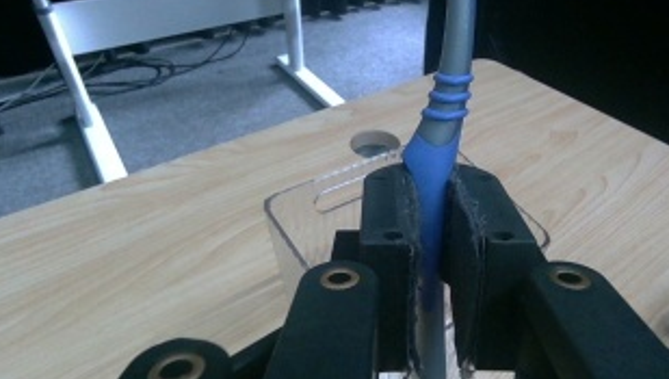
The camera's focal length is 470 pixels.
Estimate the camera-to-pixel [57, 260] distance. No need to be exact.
Somewhere near 14 inches.
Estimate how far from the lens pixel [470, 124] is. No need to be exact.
Looks like 19 inches.
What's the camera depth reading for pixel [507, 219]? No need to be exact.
That's 3 inches.
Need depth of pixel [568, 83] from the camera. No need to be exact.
I'd say 54 inches.
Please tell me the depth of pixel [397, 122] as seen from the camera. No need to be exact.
It's roughly 19 inches from the lens.
